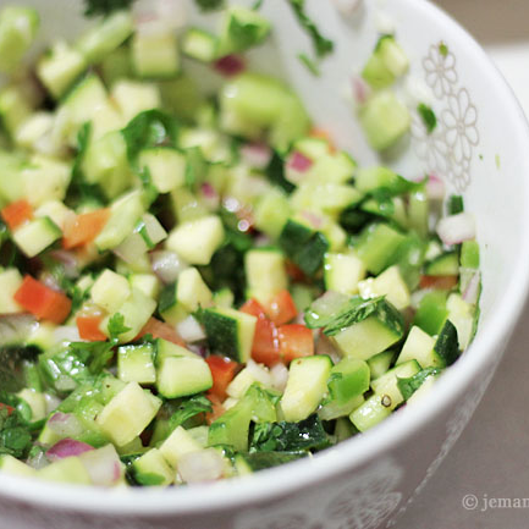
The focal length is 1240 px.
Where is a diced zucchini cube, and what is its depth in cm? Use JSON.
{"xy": [128, 414], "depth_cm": 27.3}
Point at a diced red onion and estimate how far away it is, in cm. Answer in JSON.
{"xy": [67, 448], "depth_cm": 26.9}
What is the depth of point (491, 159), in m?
0.276
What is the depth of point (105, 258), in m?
0.313
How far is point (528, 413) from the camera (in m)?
0.302
